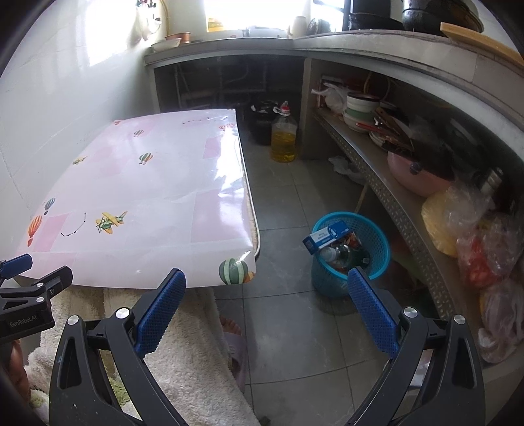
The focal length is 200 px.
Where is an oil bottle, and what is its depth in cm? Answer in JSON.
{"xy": [284, 126], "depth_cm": 105.4}
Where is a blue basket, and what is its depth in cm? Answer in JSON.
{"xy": [330, 283], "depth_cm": 53.5}
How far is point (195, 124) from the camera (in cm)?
48.0
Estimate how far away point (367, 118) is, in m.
0.677
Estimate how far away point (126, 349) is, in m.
0.043
